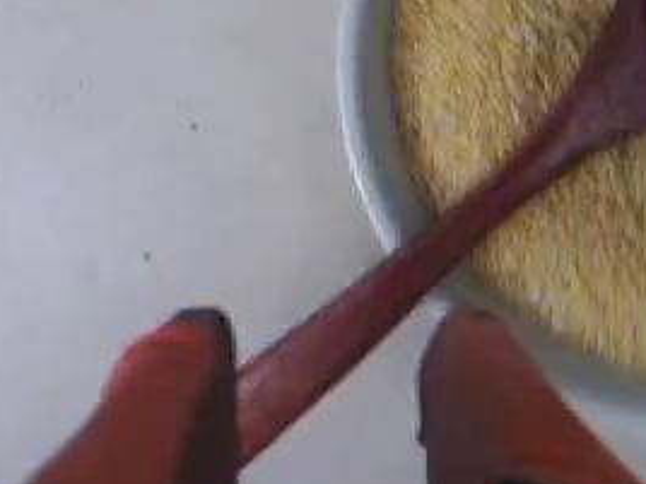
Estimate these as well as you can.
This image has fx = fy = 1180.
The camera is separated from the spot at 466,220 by 211 mm.
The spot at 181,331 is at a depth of 111 mm.
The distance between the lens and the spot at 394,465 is 282 mm.
